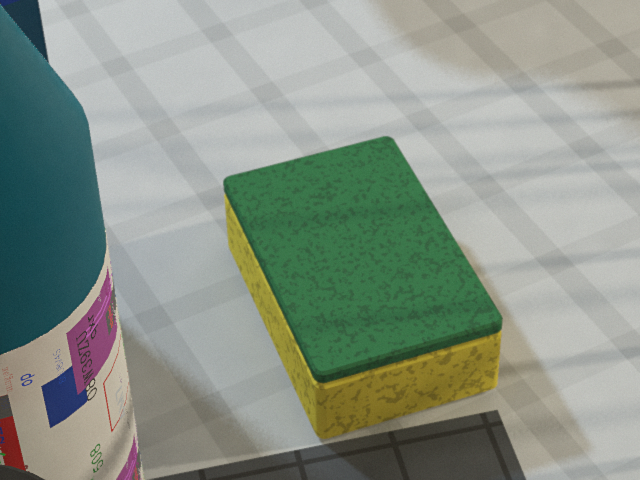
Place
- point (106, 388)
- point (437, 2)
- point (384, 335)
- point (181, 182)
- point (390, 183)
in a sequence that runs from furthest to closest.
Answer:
point (437, 2) → point (181, 182) → point (390, 183) → point (384, 335) → point (106, 388)

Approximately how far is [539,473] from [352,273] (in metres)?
0.094

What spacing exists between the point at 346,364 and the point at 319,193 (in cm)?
8.4

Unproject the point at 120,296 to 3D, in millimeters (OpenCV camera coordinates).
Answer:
(-75, 21, 620)

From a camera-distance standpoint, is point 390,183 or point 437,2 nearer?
point 390,183

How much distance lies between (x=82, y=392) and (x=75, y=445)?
0.69 inches

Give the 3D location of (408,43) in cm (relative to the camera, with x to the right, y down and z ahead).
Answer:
(3.9, -8.7, 72.7)

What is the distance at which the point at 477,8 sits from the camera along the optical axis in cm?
74.5

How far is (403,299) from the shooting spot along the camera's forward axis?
1.855 feet

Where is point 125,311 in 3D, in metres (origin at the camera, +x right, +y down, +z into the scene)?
(-0.073, 0.027, 0.614)

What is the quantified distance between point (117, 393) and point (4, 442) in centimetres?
3.9

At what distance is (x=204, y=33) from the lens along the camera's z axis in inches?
28.96

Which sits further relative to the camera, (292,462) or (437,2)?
(437,2)

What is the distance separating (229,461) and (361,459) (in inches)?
1.78

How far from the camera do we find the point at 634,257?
24.76 inches

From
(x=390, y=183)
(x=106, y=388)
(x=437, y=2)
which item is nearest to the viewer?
(x=106, y=388)

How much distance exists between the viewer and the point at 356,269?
57.6cm

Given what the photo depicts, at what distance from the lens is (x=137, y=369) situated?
0.593 meters

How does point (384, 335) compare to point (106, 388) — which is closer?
point (106, 388)

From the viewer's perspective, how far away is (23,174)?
0.375 meters

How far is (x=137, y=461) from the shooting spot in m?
0.479

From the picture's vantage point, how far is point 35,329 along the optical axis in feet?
1.308

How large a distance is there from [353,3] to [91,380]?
0.361 m
